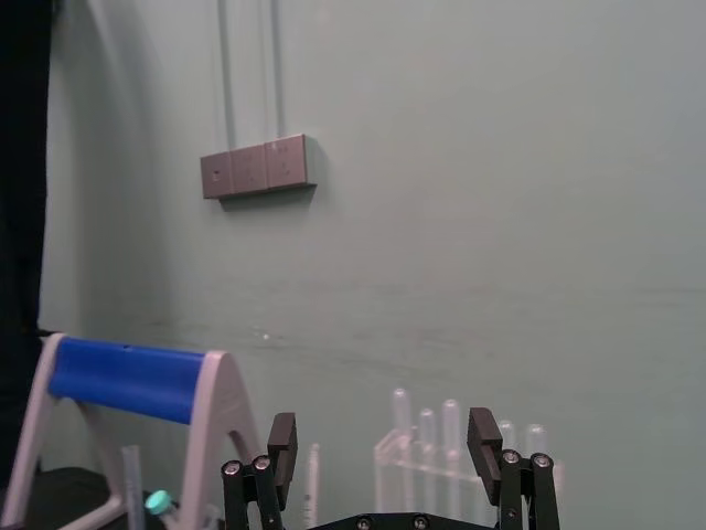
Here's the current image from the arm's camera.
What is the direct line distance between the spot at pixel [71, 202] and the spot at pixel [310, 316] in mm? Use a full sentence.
The estimated distance from the spot at pixel [310, 316] to the spot at pixel [71, 202] is 846 millimeters.
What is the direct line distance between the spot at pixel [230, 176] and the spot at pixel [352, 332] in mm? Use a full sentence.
The estimated distance from the spot at pixel [352, 332] to the spot at pixel [230, 176] is 390 millimeters.
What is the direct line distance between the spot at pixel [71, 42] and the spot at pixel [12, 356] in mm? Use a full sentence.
The estimated distance from the spot at pixel [12, 356] to the spot at pixel [71, 42] is 827 millimeters.
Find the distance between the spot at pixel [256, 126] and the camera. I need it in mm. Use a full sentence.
The camera sees the spot at pixel [256, 126] at a depth of 854 millimeters.
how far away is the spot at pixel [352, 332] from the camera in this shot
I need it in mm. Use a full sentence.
By my estimate, the spot at pixel [352, 332] is 789 millimeters from the camera.
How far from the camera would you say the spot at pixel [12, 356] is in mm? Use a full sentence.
The distance between the lens and the spot at pixel [12, 356] is 859 millimeters.
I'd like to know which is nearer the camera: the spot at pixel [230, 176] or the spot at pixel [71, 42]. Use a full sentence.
Depth-wise, of the spot at pixel [230, 176] and the spot at pixel [71, 42], the nearer is the spot at pixel [230, 176].
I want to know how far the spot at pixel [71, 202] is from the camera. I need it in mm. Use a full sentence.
Along the camera's viewing axis, the spot at pixel [71, 202] is 1201 millimeters out.
